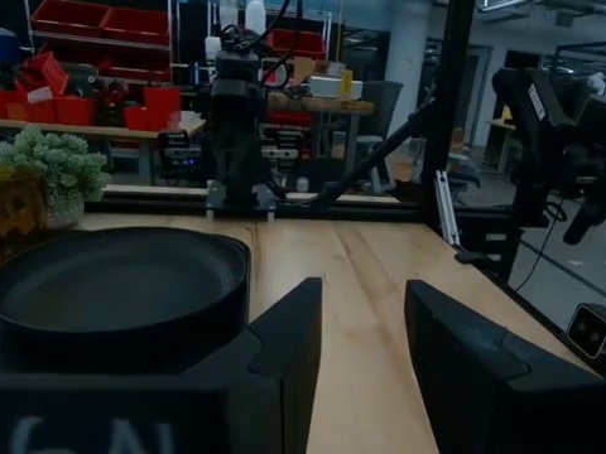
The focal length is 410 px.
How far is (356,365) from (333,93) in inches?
77.98

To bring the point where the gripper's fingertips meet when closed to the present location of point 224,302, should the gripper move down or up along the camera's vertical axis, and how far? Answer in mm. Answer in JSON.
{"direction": "down", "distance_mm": 54}

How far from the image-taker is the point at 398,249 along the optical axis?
0.629 m

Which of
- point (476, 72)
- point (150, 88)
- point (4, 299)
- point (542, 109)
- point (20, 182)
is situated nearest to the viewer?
point (4, 299)

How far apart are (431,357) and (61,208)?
639 millimetres

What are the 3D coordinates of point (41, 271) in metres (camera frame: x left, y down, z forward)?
(0.286, 0.049, 0.466)

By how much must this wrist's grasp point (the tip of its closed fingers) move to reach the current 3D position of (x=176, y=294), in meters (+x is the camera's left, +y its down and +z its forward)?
(0.155, 0.054, 0.346)

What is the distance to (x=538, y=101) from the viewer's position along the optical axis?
721 mm

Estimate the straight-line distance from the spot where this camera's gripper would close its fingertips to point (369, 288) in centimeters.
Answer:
40.0

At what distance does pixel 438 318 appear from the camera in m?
0.081

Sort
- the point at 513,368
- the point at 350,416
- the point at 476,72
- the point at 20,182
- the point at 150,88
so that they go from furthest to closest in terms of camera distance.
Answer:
the point at 476,72 → the point at 150,88 → the point at 20,182 → the point at 350,416 → the point at 513,368

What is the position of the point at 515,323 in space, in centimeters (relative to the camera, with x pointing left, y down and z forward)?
(-24.1, 11.0, 44.4)

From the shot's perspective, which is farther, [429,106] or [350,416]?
[429,106]

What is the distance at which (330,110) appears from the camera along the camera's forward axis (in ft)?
7.007

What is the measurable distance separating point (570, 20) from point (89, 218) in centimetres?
512.6

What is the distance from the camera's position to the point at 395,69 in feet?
15.321

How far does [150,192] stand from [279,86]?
1.651m

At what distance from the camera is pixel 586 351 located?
1.261 ft

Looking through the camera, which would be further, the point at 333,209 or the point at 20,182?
the point at 333,209

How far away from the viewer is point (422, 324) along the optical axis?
9.0 centimetres

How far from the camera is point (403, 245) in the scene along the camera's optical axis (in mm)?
642

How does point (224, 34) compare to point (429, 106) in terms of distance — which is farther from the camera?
point (429, 106)

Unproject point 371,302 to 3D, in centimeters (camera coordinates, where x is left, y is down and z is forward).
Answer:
(-8.0, 8.7, 46.9)

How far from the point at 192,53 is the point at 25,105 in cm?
179.6

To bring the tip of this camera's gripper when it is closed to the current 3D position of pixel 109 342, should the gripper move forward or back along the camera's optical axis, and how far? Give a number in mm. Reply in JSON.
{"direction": "forward", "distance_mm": 238}

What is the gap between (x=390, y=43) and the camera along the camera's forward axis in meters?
4.632

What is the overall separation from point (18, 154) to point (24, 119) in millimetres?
1659
